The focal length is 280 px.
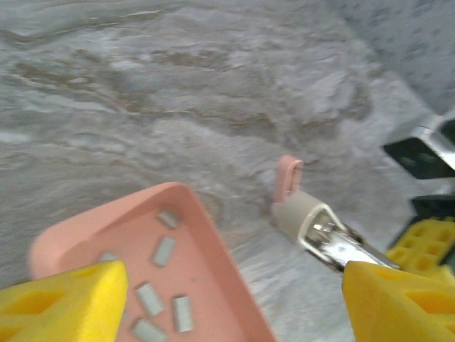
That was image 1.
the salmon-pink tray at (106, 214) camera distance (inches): 9.1
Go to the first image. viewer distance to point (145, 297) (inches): 9.2
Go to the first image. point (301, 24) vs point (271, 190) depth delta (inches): 8.6
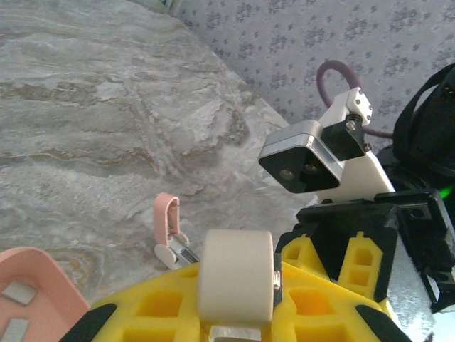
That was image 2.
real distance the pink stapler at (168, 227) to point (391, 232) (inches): 7.9
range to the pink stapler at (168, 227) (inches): 11.0
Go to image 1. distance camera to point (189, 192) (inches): 10.0
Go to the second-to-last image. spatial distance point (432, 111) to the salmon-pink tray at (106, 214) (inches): 27.6
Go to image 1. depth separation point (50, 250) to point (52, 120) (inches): 2.9
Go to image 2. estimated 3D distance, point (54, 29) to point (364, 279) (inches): 20.2
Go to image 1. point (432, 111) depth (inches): 24.5
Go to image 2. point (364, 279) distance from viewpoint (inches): 5.3
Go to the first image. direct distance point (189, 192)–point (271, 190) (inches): 4.8
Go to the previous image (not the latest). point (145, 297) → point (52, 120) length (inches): 7.9
